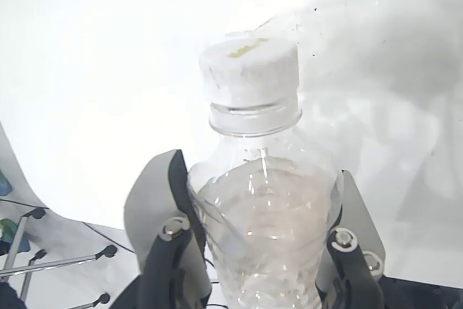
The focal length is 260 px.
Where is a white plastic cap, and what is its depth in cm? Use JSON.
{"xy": [244, 73], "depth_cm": 8.5}
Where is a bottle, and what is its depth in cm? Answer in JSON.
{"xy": [266, 196], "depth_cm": 9.5}
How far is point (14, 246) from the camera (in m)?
1.206
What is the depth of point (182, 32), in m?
0.173
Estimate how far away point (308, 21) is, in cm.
15.0
